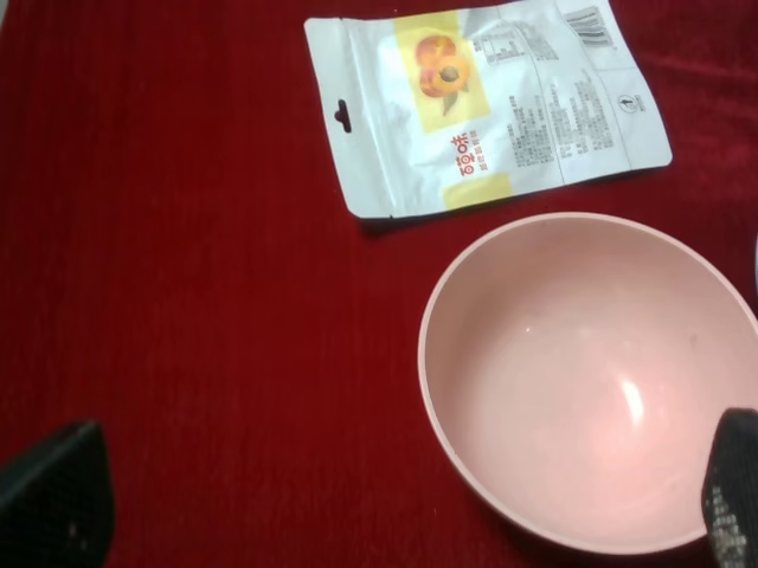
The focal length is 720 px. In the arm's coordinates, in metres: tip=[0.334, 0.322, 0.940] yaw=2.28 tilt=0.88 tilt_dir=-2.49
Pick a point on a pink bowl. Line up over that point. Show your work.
Pink bowl: pixel (586, 379)
Where the gripper would land: below the picture
Offset right in the picture: about 0.113 m
Offset up in the picture: about 0.094 m
Picture right, in the arm's axes = (cos(yaw), sin(yaw)) = (cos(2.28), sin(2.28)) = (-0.651, 0.759)
Picture up, in the arm's axes = (-sin(yaw), cos(yaw)) = (-0.759, -0.651)
Move = offset right * picture right + offset up * picture up = 0.113 * (-0.651, 0.759) + 0.094 * (-0.759, -0.651) = (-0.145, 0.025) m
Target = tip + move = (0.334, 0.322) + (-0.145, 0.025) = (0.189, 0.347) m
Length of the move = sqrt((-0.145)^2 + 0.025^2) = 0.147 m
Lined up to begin with (within 0.02 m)? 0.147 >= 0.02, so no
